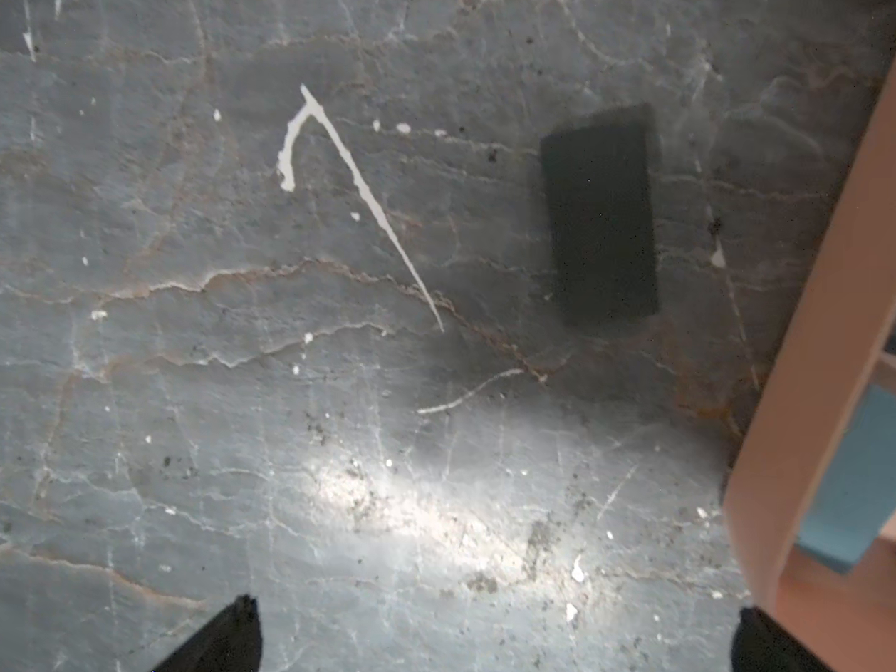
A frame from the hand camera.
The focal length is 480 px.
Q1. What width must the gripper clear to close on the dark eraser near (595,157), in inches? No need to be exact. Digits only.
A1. 1

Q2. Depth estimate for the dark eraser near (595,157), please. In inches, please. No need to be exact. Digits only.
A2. 5

